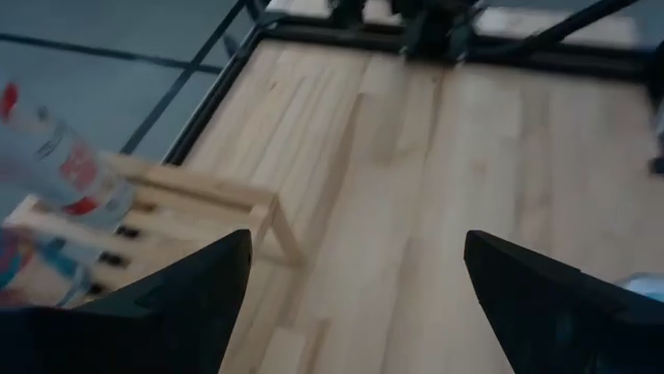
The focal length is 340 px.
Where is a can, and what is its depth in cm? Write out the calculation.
Location: (52, 162)
Opposite edges: (26, 188), (73, 130)
Span in pixels = sqrt((73 - 26)**2 + (188 - 130)**2) = 75 px
True span ~ 5.3 cm
Depth = focal length * true span / span in pixels = 340 * 5.3 / 75 = 24.0 cm
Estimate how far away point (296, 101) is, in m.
0.619
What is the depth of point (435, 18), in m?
0.593
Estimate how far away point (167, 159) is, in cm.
55.5
